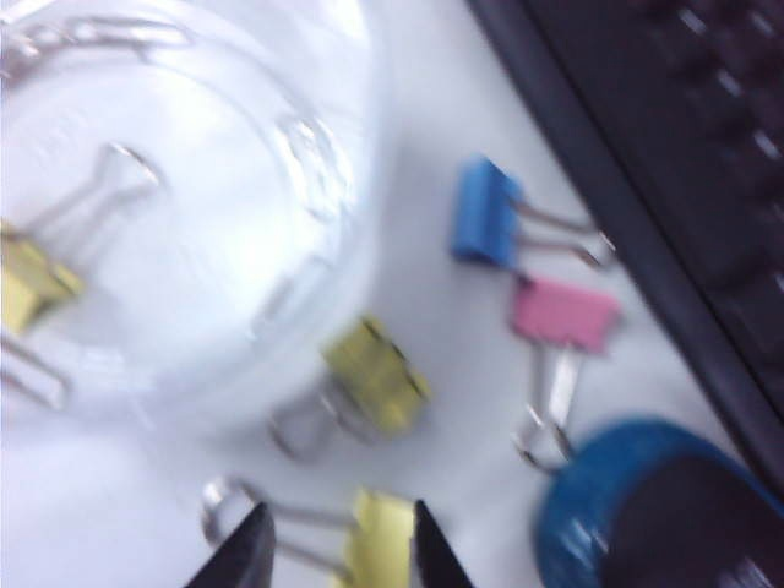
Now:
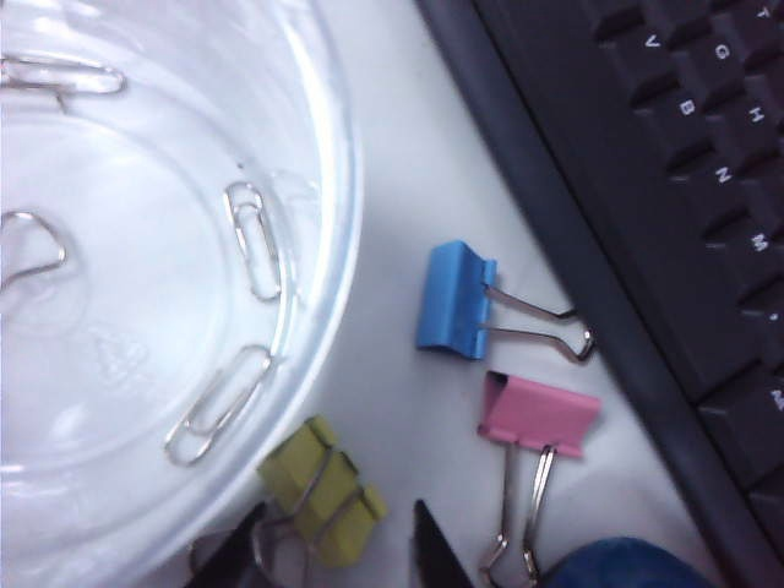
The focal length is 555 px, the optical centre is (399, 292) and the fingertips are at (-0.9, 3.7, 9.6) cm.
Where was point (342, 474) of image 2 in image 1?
[393, 359]
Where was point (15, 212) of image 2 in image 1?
[110, 145]
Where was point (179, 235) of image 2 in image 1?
[244, 163]
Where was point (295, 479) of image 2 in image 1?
[355, 361]
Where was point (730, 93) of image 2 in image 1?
[737, 7]
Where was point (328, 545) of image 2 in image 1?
[384, 413]
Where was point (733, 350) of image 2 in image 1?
[740, 244]
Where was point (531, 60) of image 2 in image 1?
out of view
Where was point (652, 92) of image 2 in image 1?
[659, 10]
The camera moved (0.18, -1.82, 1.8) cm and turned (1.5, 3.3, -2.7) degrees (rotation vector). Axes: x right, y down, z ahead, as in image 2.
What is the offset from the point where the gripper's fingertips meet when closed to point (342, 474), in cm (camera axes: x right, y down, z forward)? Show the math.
Match in image 1: (393, 359)
Lens distortion: small
Corrected for the turn = (393, 359) rotated by (-1.5, -3.3, 2.7) degrees = (357, 373)
Parallax in y = 373 - 474 = -101 px
Pixels from centre = 373 - 292 = 81 px
Depth = (focal length · move down - pixels from centre · move ahead) / parallax = (555 · (-1.82) - 81 · 1.8) / (-101) = (-1010.1 - 145.8) / (-101) = -1155.9 / (-101) = 11.4 cm
Right of the camera = (x - centre x) · depth / focal length = (342 - 399) · 11.4 / 555 = -1.2 cm
Down from the camera = (y - centre y) · depth / focal length = (474 - 292) · 11.4 / 555 = 3.7 cm
From the fingertips = (right, down, depth) - fingertips = (-1.2, 3.7, 11.4) - (-0.9, 3.7, 9.6) = (-0.3, 0.0, 1.8) cm
Is that point where the fingertips would close? no
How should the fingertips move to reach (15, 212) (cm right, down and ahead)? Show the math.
Match in image 1: (110, 145)
Lens distortion: small
Corrected for the turn = (110, 145) rotated by (-1.5, -3.3, 2.7) degrees = (78, 141)
Parallax in y = 141 - 212 = -71 px
Pixels from centre = 141 - 292 = -151 px
Depth = (focal length · move down - pixels from centre · move ahead) / parallax = (555 · (-1.82) - (-151) · 1.8) / (-71) = (-1010.1 - (-271.8)) / (-71) = -738.3 / (-71) = 10.4 cm
Right of the camera = (x - centre x) · depth / focal length = (15 - 399) · 10.4 / 555 = -7.2 cm
Down from the camera = (y - centre y) · depth / focal length = (212 - 292) · 10.4 / 555 = -1.5 cm
From the fingertips = (right, down, depth) - fingertips = (-7.2, -1.5, 10.4) - (-0.9, 3.7, 9.6) = (-6.3, -5.2, 0.8) cm
Is that point where the fingertips would close? no
